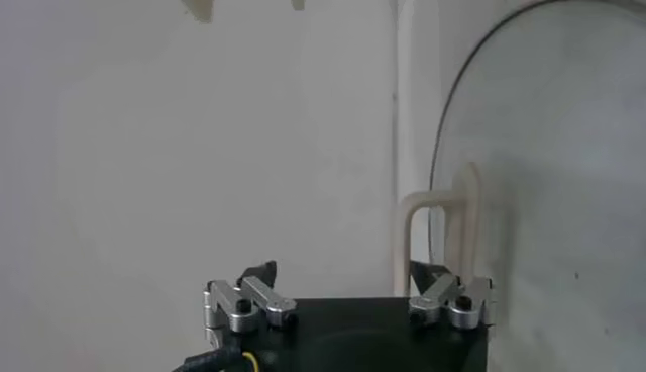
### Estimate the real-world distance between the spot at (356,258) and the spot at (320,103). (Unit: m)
0.269 meters

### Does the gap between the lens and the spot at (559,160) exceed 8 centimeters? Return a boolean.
True

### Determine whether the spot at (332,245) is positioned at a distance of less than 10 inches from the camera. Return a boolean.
False

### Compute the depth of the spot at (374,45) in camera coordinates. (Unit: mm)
512 millimeters

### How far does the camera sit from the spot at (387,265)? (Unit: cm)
58.5 centimeters

